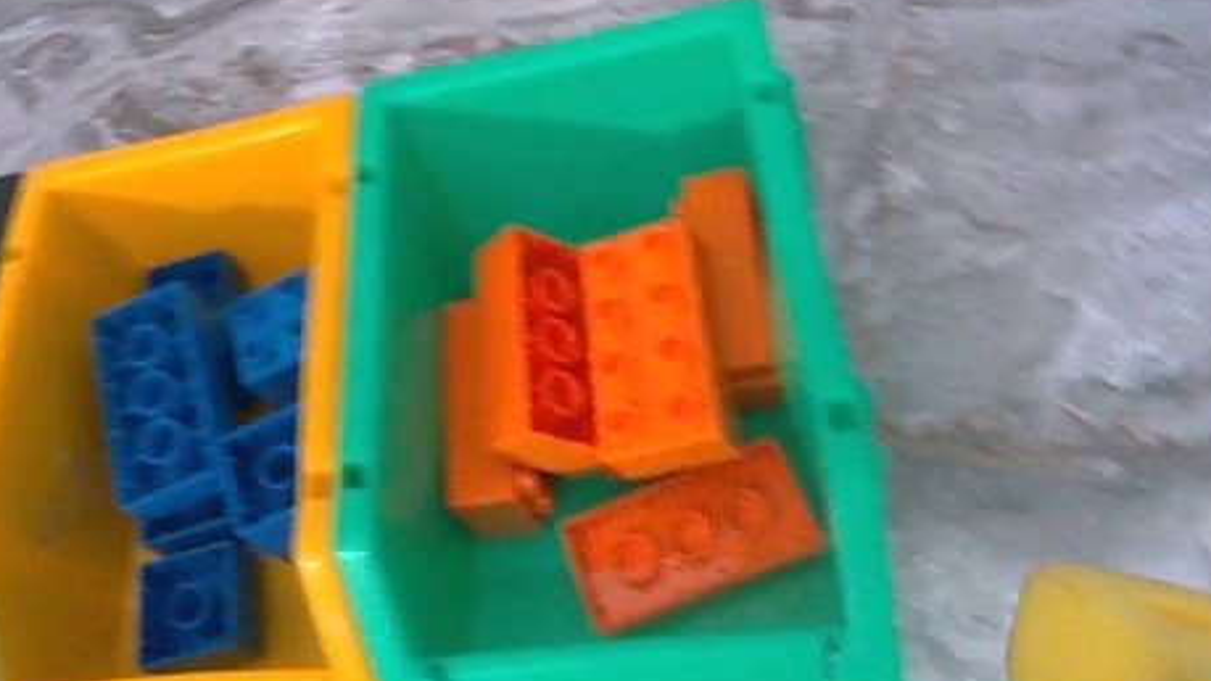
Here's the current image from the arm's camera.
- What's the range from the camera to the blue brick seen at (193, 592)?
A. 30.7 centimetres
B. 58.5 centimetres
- A. 30.7 centimetres
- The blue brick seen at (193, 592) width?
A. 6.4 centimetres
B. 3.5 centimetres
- B. 3.5 centimetres
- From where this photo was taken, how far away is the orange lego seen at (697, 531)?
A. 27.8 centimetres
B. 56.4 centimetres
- A. 27.8 centimetres
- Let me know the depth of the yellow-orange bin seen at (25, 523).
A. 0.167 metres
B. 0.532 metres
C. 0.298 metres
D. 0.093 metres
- C. 0.298 metres
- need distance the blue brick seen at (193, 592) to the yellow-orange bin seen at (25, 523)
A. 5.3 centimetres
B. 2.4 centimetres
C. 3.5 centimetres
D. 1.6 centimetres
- A. 5.3 centimetres
